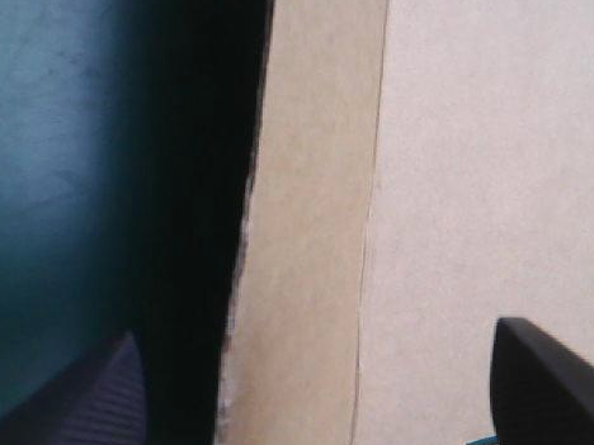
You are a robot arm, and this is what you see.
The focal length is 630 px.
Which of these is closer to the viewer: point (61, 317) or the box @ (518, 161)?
For point (61, 317) versus the box @ (518, 161), closer to the camera is point (61, 317).
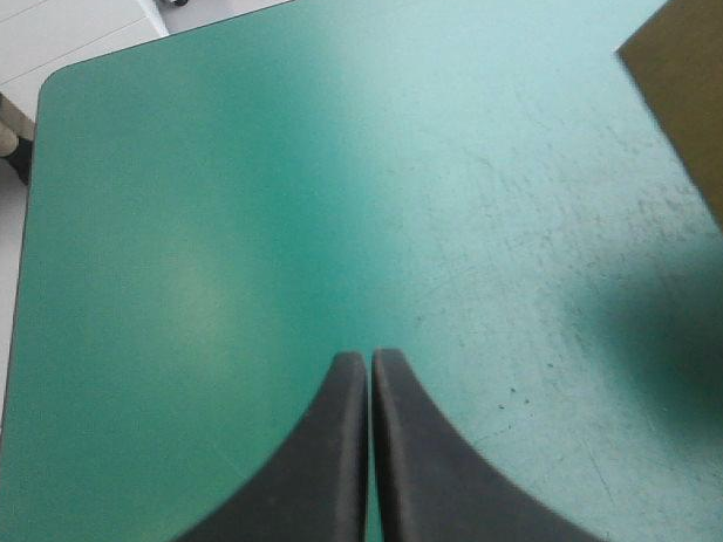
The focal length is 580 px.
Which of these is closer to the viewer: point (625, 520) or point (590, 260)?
For point (625, 520) versus point (590, 260), closer to the camera is point (625, 520).
